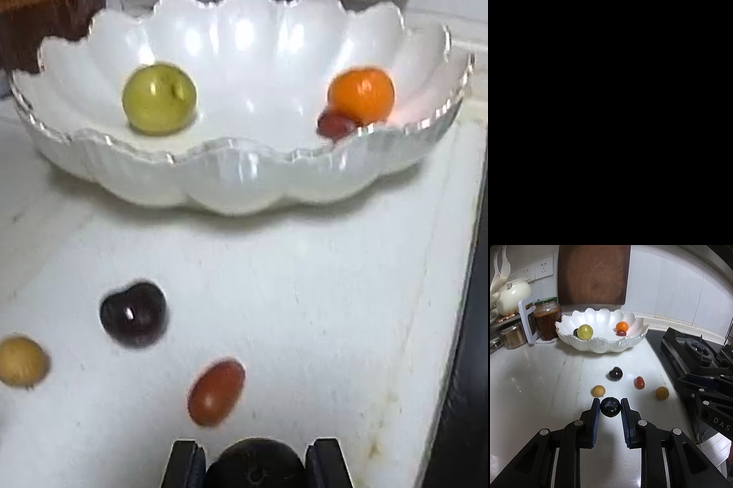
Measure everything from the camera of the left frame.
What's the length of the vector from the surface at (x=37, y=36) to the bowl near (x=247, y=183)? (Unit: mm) 252 millimeters
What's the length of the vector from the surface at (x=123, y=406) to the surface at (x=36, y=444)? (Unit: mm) 39 millimeters
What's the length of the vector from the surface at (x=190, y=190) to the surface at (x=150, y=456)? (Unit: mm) 122 millimeters
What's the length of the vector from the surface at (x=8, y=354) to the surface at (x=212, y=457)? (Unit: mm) 94 millimeters
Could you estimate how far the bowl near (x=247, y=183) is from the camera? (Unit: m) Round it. 0.25 meters
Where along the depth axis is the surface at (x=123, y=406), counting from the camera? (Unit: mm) 214 millimeters
